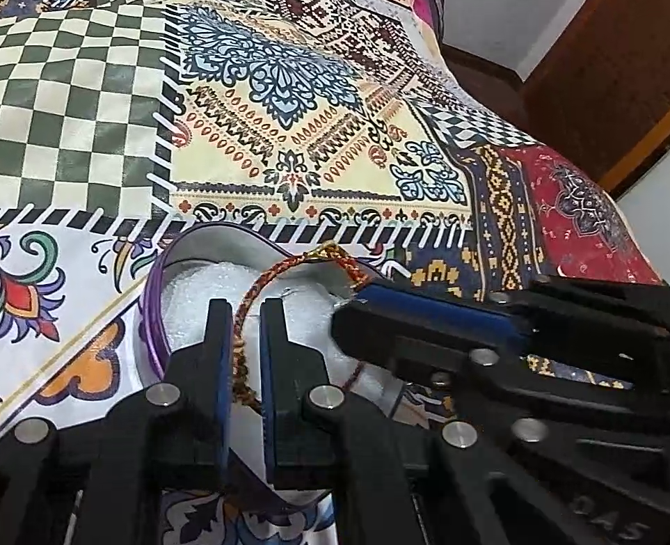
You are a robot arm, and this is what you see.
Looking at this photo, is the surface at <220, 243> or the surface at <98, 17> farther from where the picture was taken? the surface at <98, 17>
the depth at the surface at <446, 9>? 1.51 m
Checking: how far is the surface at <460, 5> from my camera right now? 1.51 m
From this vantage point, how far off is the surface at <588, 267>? 0.28 m
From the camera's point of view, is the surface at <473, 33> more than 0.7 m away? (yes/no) yes
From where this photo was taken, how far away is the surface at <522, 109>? 1.91 m
